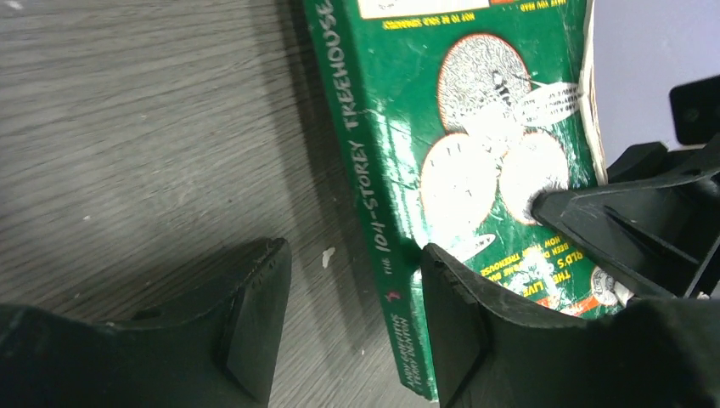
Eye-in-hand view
[request] How far must the end effector move forward until its tips are level with the green book at pixel (x=456, y=78)? I need it in meters. Reply in plain English.
[reply] For the fingertips to be even with the green book at pixel (x=456, y=78), the arm must advance 0.052m.
[request] Which way should the end effector shift to line up with the green book at pixel (x=456, y=78), left or right? Reply in plain English.
[reply] In the photo, the green book at pixel (x=456, y=78) is found to the right of the gripper.
